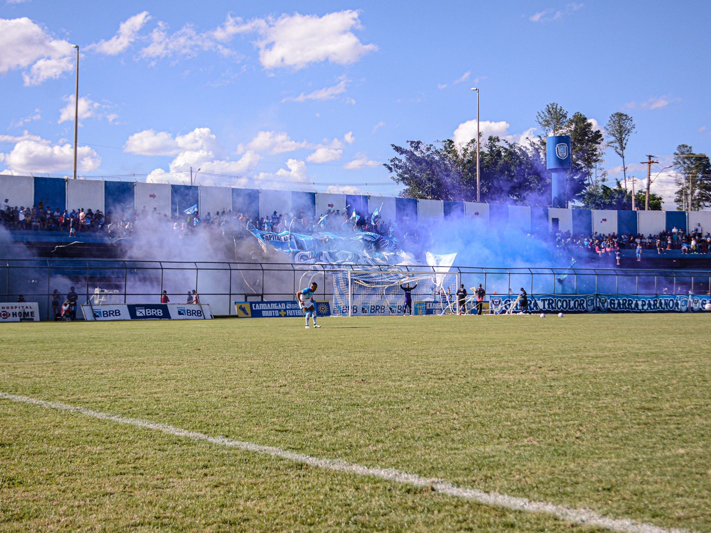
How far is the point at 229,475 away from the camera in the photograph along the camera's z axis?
446 centimetres

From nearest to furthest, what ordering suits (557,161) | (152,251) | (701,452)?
(701,452)
(152,251)
(557,161)

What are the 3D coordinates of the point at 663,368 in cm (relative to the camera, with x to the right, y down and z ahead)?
(509, 169, 1020)

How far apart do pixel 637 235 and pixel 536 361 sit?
57587 millimetres

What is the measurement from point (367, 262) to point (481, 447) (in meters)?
39.6

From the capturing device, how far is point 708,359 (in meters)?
11.5

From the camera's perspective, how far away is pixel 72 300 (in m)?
31.1

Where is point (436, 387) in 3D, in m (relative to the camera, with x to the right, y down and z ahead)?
(1.09, 1.64, 8.33)

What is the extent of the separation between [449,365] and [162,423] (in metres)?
5.85

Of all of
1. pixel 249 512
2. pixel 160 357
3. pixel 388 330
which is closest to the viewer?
pixel 249 512

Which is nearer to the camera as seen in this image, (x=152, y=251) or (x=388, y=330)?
(x=388, y=330)

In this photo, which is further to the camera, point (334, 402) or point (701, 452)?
point (334, 402)

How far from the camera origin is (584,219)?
2446 inches

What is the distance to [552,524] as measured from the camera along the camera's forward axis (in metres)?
3.45

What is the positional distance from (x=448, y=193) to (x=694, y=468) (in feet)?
225

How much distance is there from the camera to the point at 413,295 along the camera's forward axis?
38.4 meters

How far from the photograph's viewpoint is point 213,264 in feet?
131

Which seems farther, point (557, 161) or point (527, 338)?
point (557, 161)

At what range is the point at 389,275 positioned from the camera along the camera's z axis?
40.3 meters

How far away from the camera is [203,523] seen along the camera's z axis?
3.59 meters

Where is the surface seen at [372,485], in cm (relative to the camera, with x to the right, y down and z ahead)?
(11, 149, 418)

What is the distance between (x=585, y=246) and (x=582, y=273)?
14391mm

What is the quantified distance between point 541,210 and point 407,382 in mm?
54357
